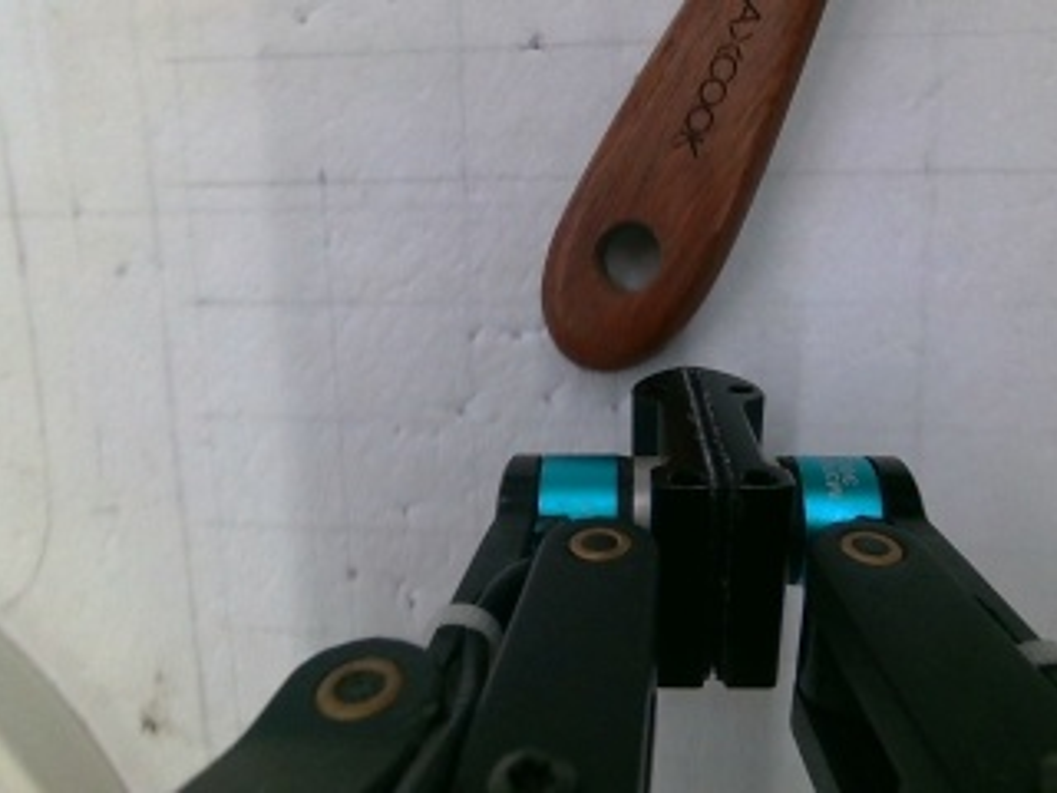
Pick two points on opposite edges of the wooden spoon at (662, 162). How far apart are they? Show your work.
Physical size ≈ 2.2 cm
Opposite edges: (607, 135), (748, 206)
Apparent size = √((748 - 607)² + (206 - 135)²) = 158 px
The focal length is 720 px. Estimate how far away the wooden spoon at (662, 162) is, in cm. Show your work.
Depth = focal length × physical size / apparent size = 720 × 2.2 / 158 = 10.0 cm
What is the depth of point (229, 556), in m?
0.128
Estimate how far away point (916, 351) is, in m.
0.111
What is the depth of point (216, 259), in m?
0.120
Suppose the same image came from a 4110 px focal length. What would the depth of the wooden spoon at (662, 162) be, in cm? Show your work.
Depth = focal length × physical size / apparent size = 4110 × 2.2 / 158 = 57.2 cm
